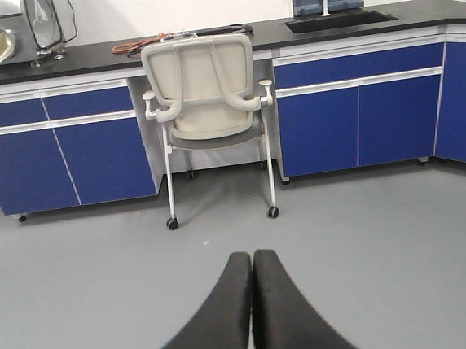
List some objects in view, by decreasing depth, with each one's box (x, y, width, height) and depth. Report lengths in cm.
1. black sink: [285, 11, 113, 22]; 212.3 cm
2. orange cable: [112, 33, 56, 21]; 201.6 cm
3. blue cabinet: [359, 76, 81, 90]; 198.3 cm
4. blue cabinet: [278, 88, 80, 89]; 197.0 cm
5. blue cabinet: [0, 129, 80, 86]; 196.5 cm
6. blue cabinet: [55, 118, 101, 86]; 195.7 cm
7. blue cabinet: [276, 43, 167, 46]; 183.7 cm
8. silver metal device: [0, 0, 64, 65]; 181.8 cm
9. blue cabinet: [43, 87, 90, 32]; 181.7 cm
10. blue cabinet: [0, 98, 47, 29]; 181.4 cm
11. beige office chair: [142, 34, 137, 196]; 165.5 cm

